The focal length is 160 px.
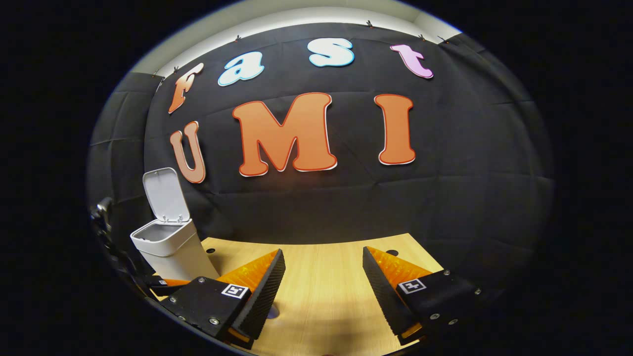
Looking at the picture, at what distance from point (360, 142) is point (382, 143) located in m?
0.085

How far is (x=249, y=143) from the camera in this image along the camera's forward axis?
0.535 metres

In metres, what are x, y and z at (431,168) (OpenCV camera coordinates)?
(0.483, -0.065, 0.537)

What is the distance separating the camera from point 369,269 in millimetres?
114

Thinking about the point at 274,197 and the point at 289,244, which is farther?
the point at 289,244

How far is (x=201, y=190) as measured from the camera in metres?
0.601

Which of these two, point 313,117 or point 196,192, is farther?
point 196,192

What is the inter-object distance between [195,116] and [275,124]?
0.442 m

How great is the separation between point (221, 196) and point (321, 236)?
0.483m

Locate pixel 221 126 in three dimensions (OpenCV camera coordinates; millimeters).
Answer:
(-390, -262, 526)

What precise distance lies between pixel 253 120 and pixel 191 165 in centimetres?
39.9

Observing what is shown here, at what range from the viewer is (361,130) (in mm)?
513

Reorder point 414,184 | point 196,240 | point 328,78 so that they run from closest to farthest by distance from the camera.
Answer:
point 196,240
point 328,78
point 414,184

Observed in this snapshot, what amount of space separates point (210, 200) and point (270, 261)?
2.198ft

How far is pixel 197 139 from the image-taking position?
526 millimetres

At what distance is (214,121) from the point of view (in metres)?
0.520

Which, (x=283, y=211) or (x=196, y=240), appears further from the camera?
(x=283, y=211)

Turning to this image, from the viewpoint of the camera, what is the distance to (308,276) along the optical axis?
45.6 centimetres

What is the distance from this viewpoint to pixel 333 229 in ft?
2.068

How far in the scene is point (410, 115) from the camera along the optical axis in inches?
19.16

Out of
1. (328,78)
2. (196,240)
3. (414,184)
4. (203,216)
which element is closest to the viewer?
(196,240)

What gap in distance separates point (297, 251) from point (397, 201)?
483 mm

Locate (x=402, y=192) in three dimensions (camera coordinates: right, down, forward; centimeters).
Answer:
(34.5, 4.6, 57.2)
